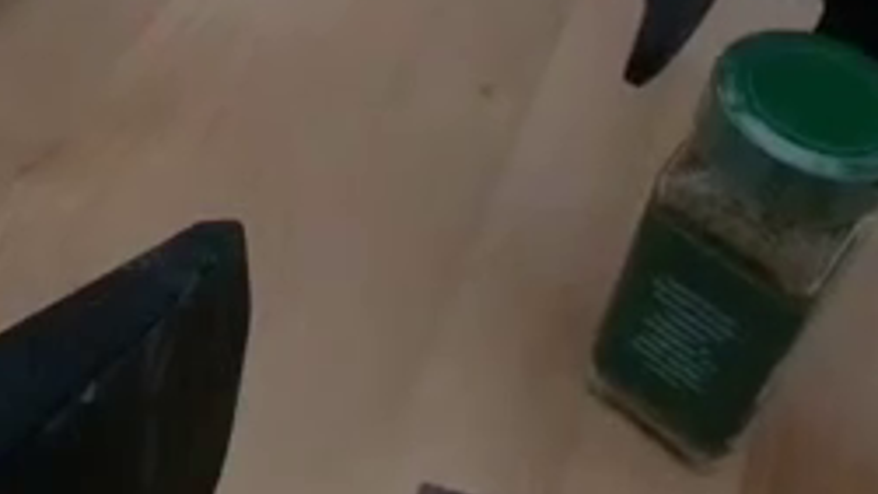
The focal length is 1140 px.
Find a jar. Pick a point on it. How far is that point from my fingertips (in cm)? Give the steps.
Where the fingertips would meet: pixel (585, 279), depth ≈ 11.0 cm
Jar: pixel (753, 247), depth ≈ 23.6 cm
Forward = object depth - fingertip depth = 23.6 - 11.0 = 12.6 cm
Right of the fingertips ≈ 4.7 cm
Down from the fingertips ≈ 1.5 cm
Total distance = sqrt(forward^2 + right^2 + down^2) = sqrt(12.6^2 + 4.7^2 + 1.5^2) = 13.5 cm
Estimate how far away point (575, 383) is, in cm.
30.0
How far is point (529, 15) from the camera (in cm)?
41.0
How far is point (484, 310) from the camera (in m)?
0.312
